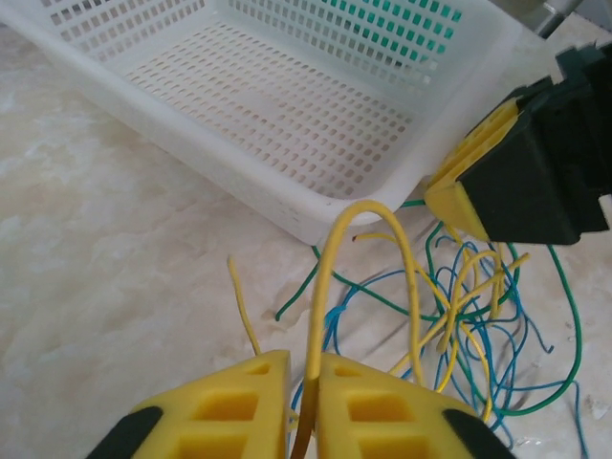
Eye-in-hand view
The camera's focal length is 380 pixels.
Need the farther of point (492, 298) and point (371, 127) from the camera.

Point (371, 127)

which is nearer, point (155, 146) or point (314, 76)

Point (155, 146)

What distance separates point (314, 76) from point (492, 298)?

27.2 cm

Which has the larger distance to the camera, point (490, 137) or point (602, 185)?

Point (490, 137)

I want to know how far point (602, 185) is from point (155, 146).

31.3 cm

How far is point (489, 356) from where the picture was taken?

25.8 cm

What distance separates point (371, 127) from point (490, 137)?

18.9 cm

